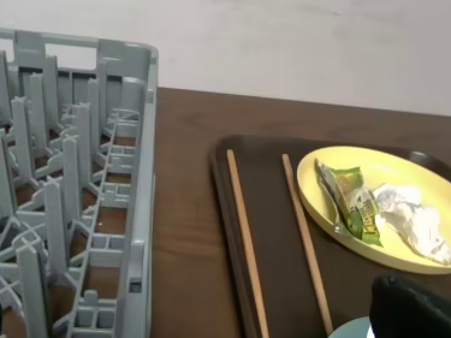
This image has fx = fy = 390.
Prompt: The wrapper seen at 348,195 within 0.53 m of the fingers' ends?
Response: Yes.

